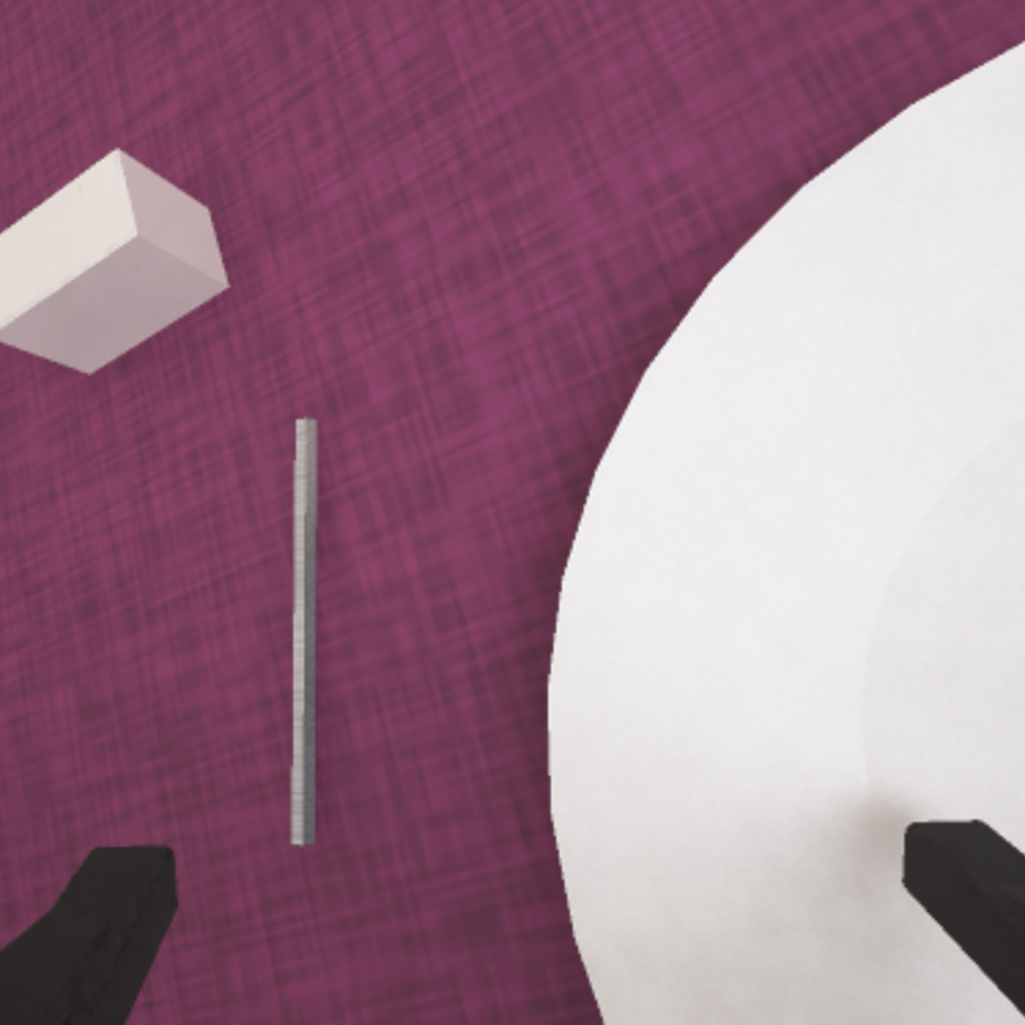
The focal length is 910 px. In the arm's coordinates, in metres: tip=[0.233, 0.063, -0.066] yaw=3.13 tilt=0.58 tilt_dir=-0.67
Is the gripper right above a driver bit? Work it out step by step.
Driver bit: at (305, 631)
Going straight down, the gripper lands at: (589, 840)
Offset right in the image ≈ -0.057 m
Offset up in the image ≈ 0.032 m
Image right, in the arm's axes = (cos(yaw), sin(yaw)) = (cos(3.13), sin(3.13)) = (-1.000, 0.012)
Image up, in the arm's axes = (-sin(yaw), cos(yaw)) = (-0.012, -1.000)
Move = offset right × image right + offset up × image up = -0.057 × (-1.000, 0.012) + 0.032 × (-0.012, -1.000) = (0.057, -0.033) m
Goal = tip + move = (0.233, 0.063) + (0.057, -0.033) = (0.290, 0.030) m
Distance to move = √(0.057² + (-0.033)²) = 0.066 m
Lined up (within 0.02 m)? 0.066 ≥ 0.02, so no
